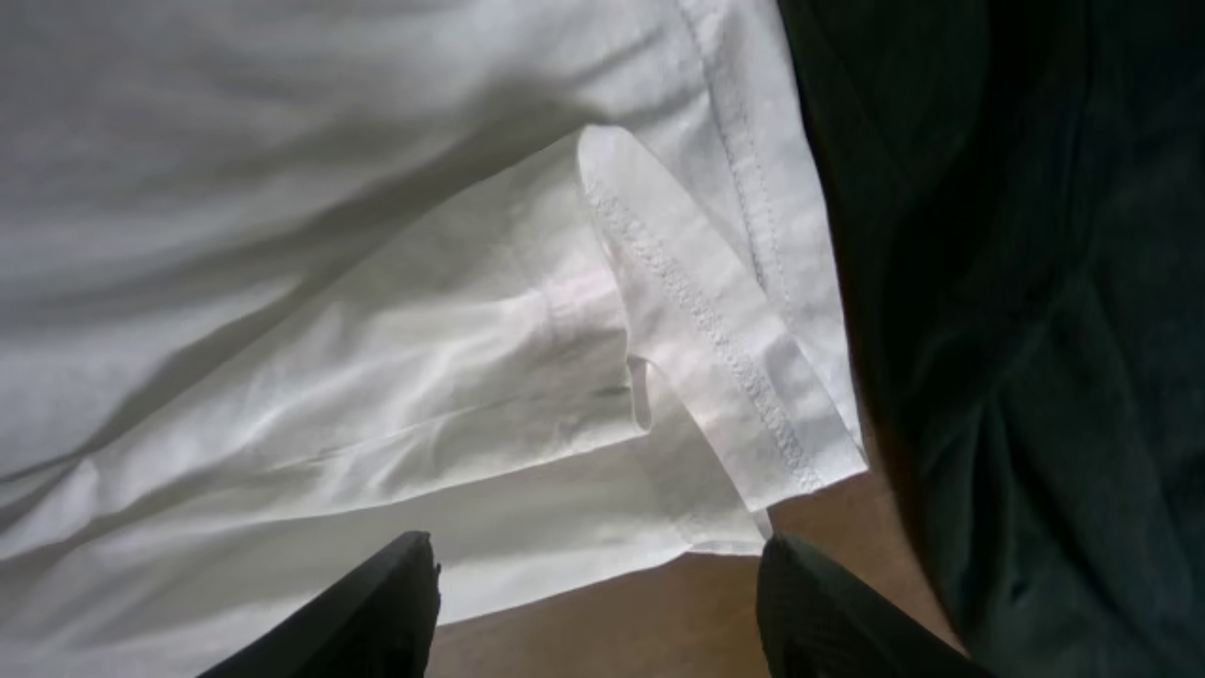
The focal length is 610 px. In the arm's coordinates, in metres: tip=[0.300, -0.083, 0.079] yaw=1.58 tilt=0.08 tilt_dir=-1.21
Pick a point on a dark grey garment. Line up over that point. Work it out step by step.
Dark grey garment: pixel (1006, 113)
Going straight down, the gripper lands at: (622, 318)
Error right in the image ~ 0.088 m
Error up in the image ~ 0.057 m
Image right, in the arm's axes = (cos(yaw), sin(yaw)) = (cos(1.58), sin(1.58)) = (-0.009, 1.000)
Image up, in the arm's axes = (-sin(yaw), cos(yaw)) = (-1.000, -0.009)
Move = error right * image right + error up * image up = 0.088 * (-0.009, 1.000) + 0.057 * (-1.000, -0.009) = (-0.058, 0.087) m
New position = tip + move = (0.300, -0.083) + (-0.058, 0.087) = (0.242, 0.004) m
Distance to move = sqrt((-0.058)**2 + 0.087**2) = 0.105 m
Lined up before moving (within 0.02 m)? 0.105 >= 0.02, so no
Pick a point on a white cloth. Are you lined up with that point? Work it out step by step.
White cloth: pixel (311, 377)
Going straight down, the gripper lands at: (622, 318)
Error right in the image ~ -0.101 m
Error up in the image ~ -0.027 m
Image right, in the arm's axes = (cos(yaw), sin(yaw)) = (cos(1.58), sin(1.58)) = (-0.009, 1.000)
Image up, in the arm's axes = (-sin(yaw), cos(yaw)) = (-1.000, -0.009)
Move = error right * image right + error up * image up = -0.101 * (-0.009, 1.000) + (-0.027) * (-1.000, -0.009) = (0.028, -0.101) m
New position = tip + move = (0.300, -0.083) + (0.028, -0.101) = (0.328, -0.184) m
Distance to move = sqrt(0.028**2 + (-0.101)**2) = 0.105 m
Lined up (within 0.02 m)? 0.105 >= 0.02, so no
